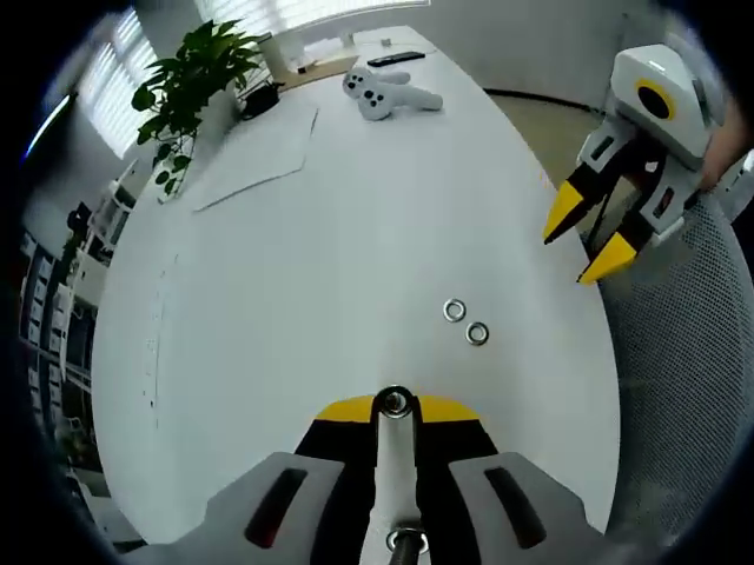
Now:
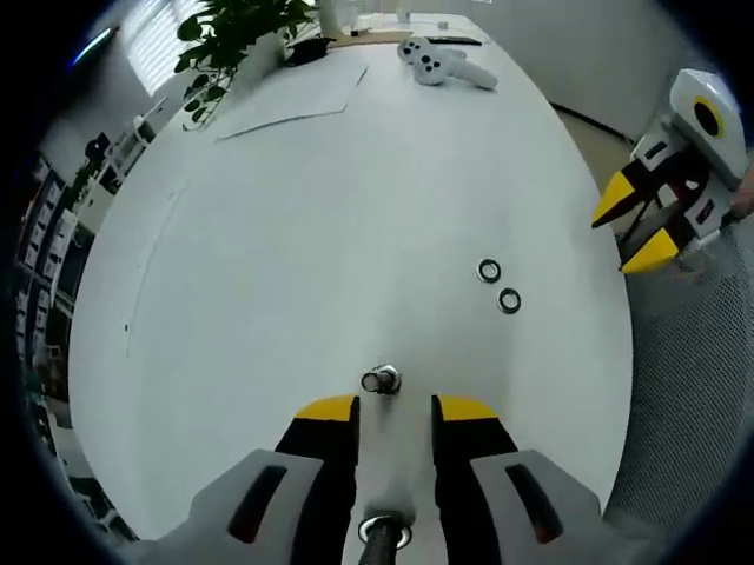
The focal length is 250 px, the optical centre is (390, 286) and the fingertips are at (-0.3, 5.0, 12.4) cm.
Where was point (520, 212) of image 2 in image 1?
[477, 242]
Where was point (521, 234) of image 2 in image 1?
[481, 266]
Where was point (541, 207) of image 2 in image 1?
[497, 231]
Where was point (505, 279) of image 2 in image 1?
[470, 315]
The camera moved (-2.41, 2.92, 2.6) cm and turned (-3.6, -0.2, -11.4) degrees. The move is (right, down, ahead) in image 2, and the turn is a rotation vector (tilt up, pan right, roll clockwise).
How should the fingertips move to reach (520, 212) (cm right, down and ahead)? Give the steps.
Match in image 1: (477, 242)
Lens distortion: too large to triangulate
Depth ≈ 19.9 cm
Right of the camera ≈ 11.9 cm
Down from the camera ≈ -6.7 cm
Offset = (right, down, depth) − fingertips = (11.9, -6.7, 19.9) − (-0.3, 5.0, 12.4) = (12.2, -11.7, 7.5) cm
Would the fingertips close on that exact spot? no
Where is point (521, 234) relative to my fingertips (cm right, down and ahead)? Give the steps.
Match in image 1: (481, 266)
Lens distortion: too large to triangulate
Depth ≈ 19.1 cm
Right of the camera ≈ 11.3 cm
Down from the camera ≈ -4.4 cm
Offset = (right, down, depth) − fingertips = (11.3, -4.4, 19.1) − (-0.3, 5.0, 12.4) = (11.6, -9.4, 6.7) cm
Would the fingertips close on that exact spot? no
